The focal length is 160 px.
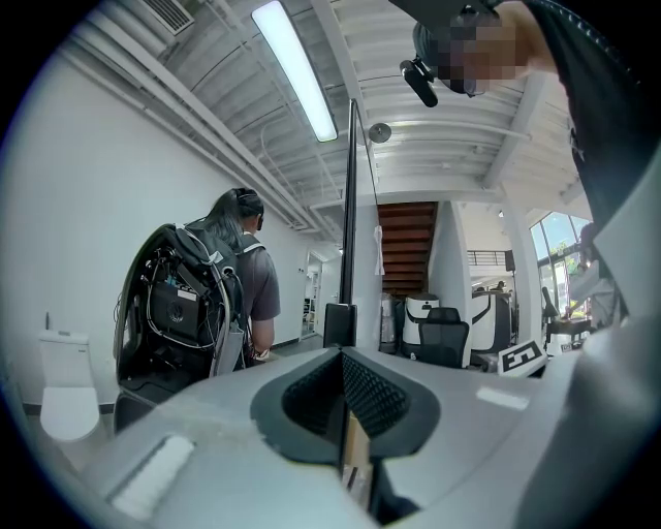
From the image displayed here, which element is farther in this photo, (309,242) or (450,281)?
(309,242)

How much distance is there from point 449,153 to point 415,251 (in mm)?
1790

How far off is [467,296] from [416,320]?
2.890 ft

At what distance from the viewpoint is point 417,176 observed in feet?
5.963

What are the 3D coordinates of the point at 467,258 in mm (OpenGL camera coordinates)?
(1703, 111, -1642)

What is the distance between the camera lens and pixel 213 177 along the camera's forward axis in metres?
1.466

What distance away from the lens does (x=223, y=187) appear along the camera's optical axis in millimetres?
1618

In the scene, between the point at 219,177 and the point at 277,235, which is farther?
the point at 277,235

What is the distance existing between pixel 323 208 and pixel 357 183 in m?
2.464

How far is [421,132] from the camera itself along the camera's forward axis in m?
1.237

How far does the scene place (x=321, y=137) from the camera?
3.844 ft

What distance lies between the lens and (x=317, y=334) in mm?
3591

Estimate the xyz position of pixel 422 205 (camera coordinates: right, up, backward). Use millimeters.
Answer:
(1389, 978, -2158)

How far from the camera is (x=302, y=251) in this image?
11.028 feet

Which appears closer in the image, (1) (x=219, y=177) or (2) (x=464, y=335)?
(2) (x=464, y=335)

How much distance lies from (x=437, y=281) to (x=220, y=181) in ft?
12.245

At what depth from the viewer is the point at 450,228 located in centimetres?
196.2
